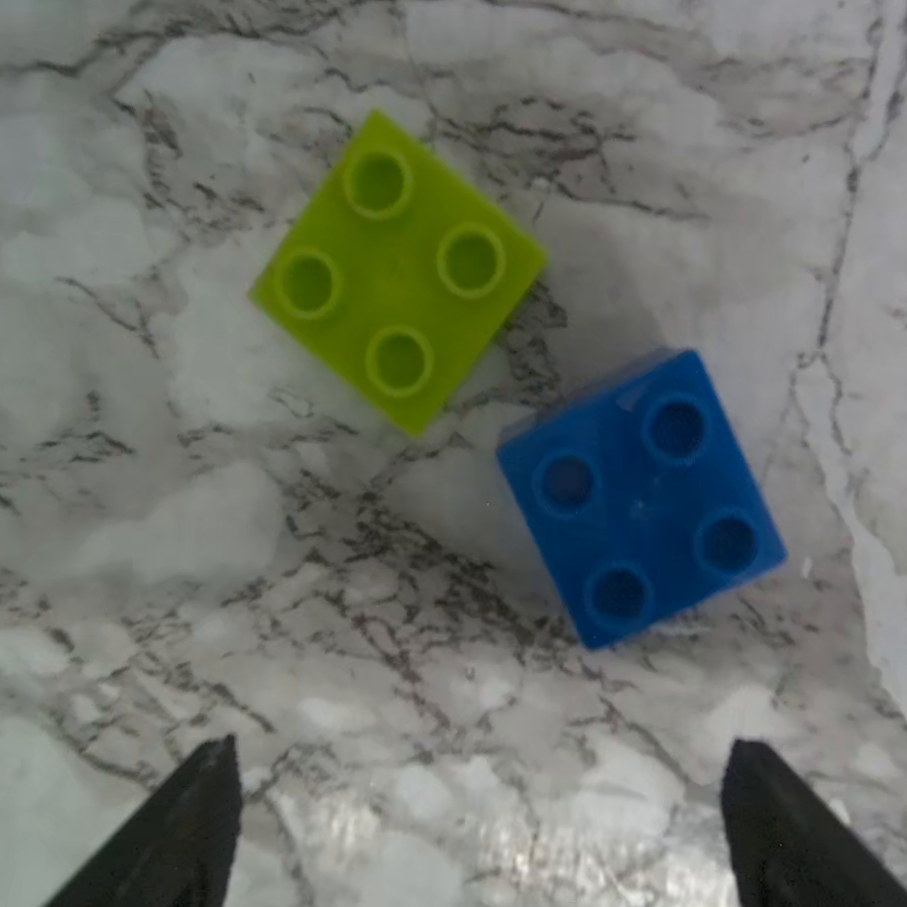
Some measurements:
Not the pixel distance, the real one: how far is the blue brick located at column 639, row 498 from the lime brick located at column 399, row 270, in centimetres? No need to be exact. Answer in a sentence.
The blue brick located at column 639, row 498 and the lime brick located at column 399, row 270 sit about 4 centimetres from each other.
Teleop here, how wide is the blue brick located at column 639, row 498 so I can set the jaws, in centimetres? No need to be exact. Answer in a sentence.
The real-world width of the blue brick located at column 639, row 498 is close to 3 centimetres.
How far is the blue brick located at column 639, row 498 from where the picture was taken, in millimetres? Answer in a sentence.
The distance between the lens and the blue brick located at column 639, row 498 is 93 millimetres.
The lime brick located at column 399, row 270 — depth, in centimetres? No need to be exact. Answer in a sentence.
The lime brick located at column 399, row 270 appears at a camera distance of 9 centimetres.
